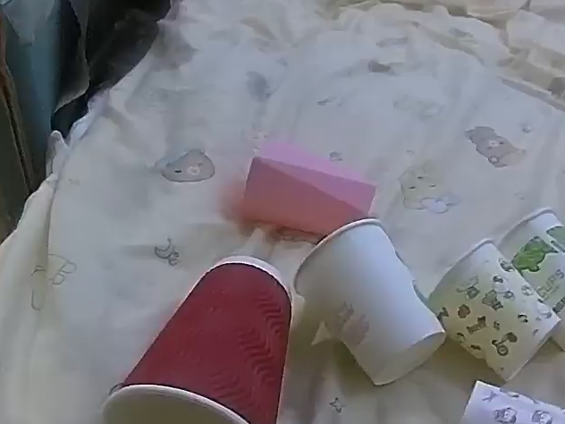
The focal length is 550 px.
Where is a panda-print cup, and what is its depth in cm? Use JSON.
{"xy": [493, 309], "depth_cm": 30.9}
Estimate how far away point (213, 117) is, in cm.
50.5
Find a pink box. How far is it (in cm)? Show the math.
Position in the image: (306, 189)
Edges: (245, 181), (372, 205)
Size in pixels = √((372 - 245)² + (205 - 181)²) = 129 px
True size ≈ 10.0 cm
Distance = focal length · true size / size in pixels = 550 · 10.0 / 129 = 42.6 cm
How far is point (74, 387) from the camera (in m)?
0.29
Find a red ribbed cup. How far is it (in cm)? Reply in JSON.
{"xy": [203, 381], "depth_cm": 24.0}
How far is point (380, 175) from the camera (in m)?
0.50
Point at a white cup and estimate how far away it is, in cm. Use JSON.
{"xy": [368, 301], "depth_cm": 31.0}
